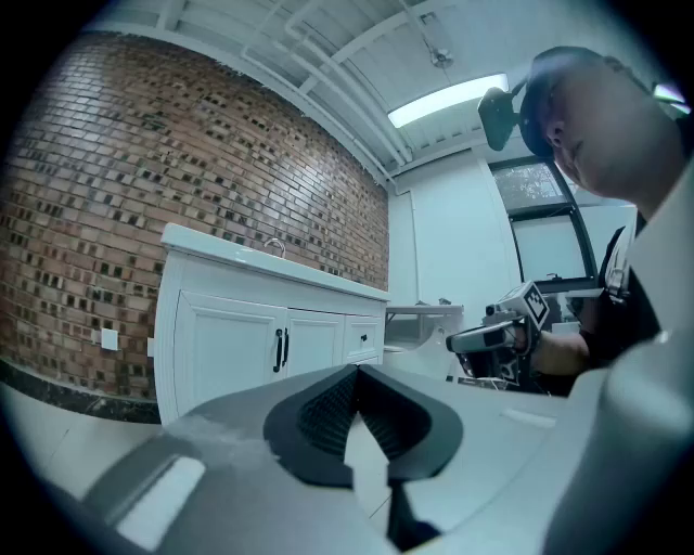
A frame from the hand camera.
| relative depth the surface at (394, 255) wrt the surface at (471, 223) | 0.52 meters |
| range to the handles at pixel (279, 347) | 0.46 meters |
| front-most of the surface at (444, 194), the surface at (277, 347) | The surface at (277, 347) |
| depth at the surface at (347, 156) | 1.57 meters |
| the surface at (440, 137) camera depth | 1.75 meters |
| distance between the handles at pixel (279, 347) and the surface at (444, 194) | 2.36 meters |
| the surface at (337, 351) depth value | 0.64 meters |
